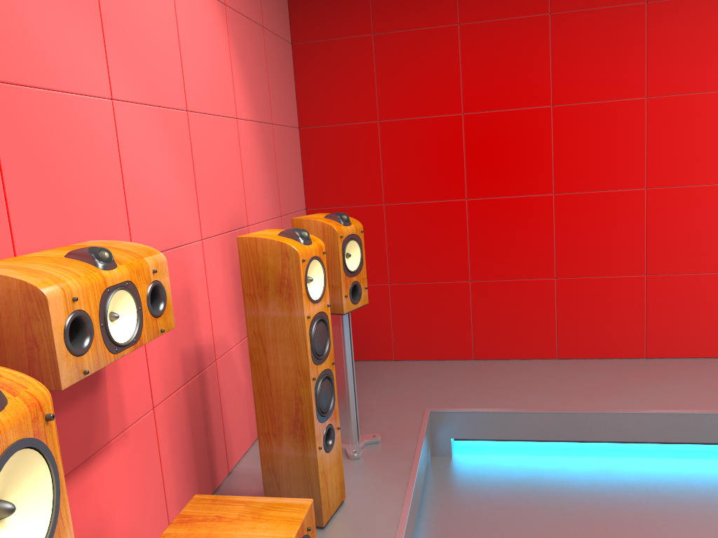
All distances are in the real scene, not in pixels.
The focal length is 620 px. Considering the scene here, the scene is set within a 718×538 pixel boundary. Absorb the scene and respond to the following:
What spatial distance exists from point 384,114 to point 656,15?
156cm

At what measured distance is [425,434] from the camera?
2.88 m

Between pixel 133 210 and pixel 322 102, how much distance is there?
2.03 meters

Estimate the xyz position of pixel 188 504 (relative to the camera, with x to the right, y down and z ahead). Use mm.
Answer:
(-470, 650, 1718)

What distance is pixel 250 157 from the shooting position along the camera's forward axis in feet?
9.89

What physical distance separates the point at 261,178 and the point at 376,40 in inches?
46.3

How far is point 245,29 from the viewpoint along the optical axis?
3.01 metres

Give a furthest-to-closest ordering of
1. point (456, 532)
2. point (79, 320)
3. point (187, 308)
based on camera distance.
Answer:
point (456, 532)
point (187, 308)
point (79, 320)

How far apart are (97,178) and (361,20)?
2325mm

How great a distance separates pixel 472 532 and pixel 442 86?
240 centimetres

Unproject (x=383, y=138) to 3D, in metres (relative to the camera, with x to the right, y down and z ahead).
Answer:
(0.15, -0.79, 3.74)

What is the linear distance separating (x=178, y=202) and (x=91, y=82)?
0.58 meters

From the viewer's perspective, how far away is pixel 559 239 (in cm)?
365

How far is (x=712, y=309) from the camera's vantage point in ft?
11.7

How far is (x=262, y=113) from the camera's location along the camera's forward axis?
3205 mm

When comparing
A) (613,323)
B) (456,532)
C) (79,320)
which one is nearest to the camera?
(79,320)

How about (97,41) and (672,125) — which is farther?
(672,125)

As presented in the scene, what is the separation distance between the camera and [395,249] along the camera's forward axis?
385cm

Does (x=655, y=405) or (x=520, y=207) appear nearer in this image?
(x=655, y=405)

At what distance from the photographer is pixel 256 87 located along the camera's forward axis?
124 inches

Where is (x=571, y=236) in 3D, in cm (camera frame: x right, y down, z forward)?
(124, -19, 363)

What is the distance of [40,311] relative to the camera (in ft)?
4.15
